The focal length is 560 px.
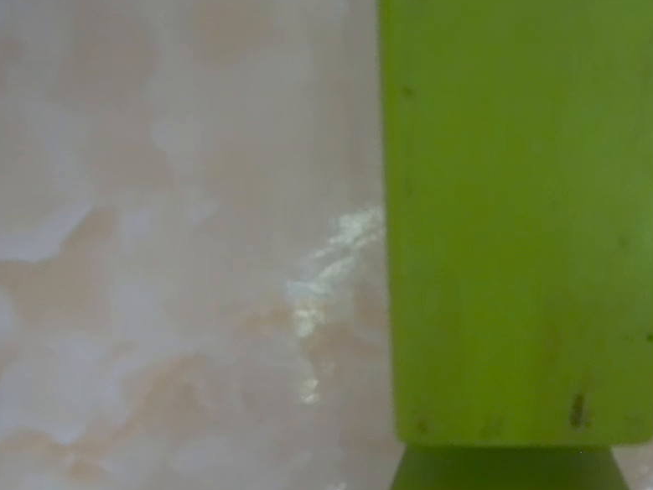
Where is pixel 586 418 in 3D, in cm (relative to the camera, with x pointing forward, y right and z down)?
(5.4, 2.7, 1.7)

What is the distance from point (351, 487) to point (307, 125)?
0.055 m

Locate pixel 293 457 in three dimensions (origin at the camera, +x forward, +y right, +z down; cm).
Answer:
(9.7, -0.5, 3.3)

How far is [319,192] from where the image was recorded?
3.57 inches

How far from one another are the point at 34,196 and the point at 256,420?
0.148ft

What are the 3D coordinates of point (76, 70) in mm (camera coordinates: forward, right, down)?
(100, -33, -22)

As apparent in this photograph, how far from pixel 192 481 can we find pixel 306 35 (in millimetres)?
69

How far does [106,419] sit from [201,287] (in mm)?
27

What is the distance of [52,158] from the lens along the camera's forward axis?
0.102 meters

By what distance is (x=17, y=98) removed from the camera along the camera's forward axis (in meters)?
0.103

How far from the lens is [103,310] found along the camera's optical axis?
10.3cm

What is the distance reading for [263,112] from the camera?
0.092 metres

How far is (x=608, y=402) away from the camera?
5.3cm

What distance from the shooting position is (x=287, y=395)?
0.314 feet

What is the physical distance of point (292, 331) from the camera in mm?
94

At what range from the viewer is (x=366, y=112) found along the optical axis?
8.7 cm
